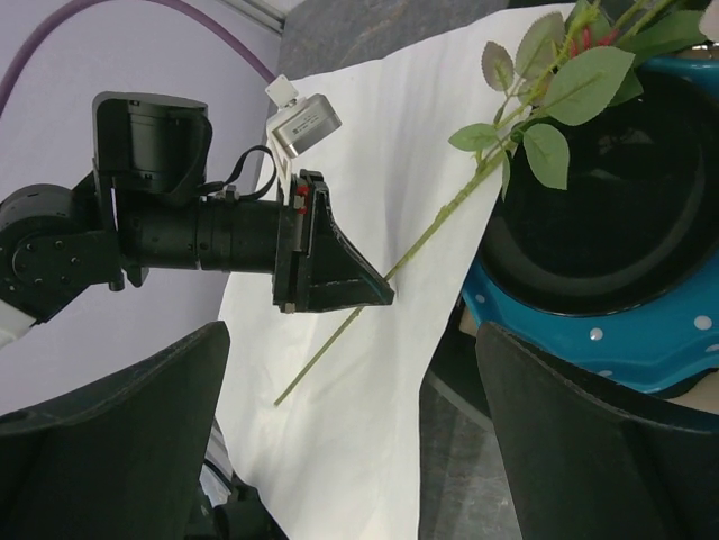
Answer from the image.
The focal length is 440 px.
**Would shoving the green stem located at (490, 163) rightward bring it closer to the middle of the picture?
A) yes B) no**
B

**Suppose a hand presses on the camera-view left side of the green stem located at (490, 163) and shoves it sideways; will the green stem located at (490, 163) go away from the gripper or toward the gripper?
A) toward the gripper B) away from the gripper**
B

